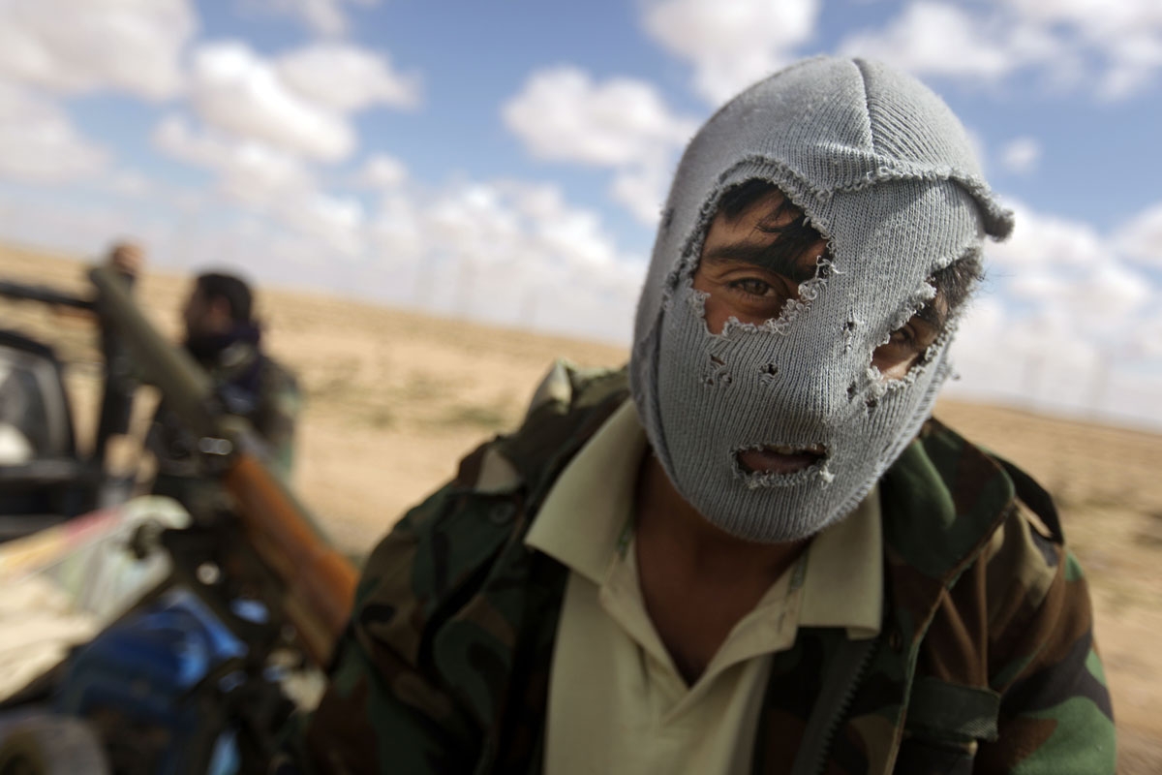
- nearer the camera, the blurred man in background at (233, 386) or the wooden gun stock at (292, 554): The wooden gun stock.
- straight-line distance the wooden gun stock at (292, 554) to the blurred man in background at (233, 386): 4 feet.
